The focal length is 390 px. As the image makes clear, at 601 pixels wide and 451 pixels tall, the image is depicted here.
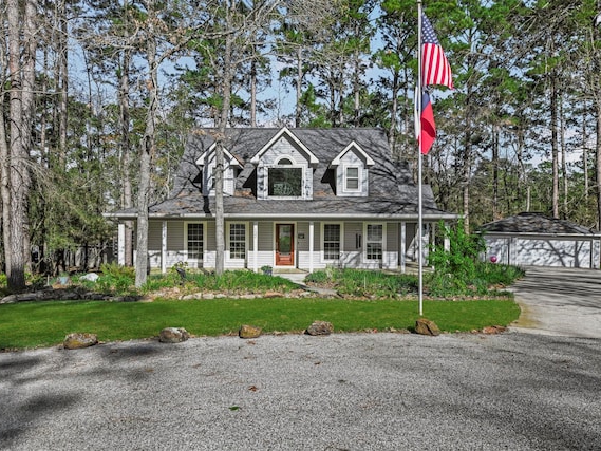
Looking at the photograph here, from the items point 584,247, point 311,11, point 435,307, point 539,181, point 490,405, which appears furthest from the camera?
point 539,181

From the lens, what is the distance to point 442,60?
8113 mm

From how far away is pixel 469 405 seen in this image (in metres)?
3.92

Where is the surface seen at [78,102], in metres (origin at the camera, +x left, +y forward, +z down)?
(14.22, 24.32, -7.85)

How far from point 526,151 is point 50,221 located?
35.0 metres

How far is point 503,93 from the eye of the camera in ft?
78.0

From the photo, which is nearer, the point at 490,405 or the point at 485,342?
the point at 490,405

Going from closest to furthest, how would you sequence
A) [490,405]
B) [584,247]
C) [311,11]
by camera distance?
1. [490,405]
2. [311,11]
3. [584,247]

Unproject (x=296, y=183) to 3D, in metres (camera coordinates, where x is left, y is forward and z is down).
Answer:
(0.20, 17.27, -1.89)

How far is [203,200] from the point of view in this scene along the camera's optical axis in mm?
16494

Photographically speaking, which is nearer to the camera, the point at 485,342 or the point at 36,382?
the point at 36,382

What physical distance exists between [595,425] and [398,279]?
8907mm

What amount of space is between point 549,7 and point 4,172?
53.3ft

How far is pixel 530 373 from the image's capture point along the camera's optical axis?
486cm

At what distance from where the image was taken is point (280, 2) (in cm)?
1187

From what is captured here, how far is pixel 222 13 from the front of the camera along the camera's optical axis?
14631 millimetres

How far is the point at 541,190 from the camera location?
40141mm

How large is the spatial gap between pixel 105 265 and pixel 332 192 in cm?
972

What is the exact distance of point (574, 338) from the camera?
6565 mm

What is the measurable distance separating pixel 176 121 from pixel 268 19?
10.7 meters

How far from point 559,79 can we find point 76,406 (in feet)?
86.7

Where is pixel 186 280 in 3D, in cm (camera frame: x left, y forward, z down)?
(341, 1142, 164)

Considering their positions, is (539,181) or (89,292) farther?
(539,181)
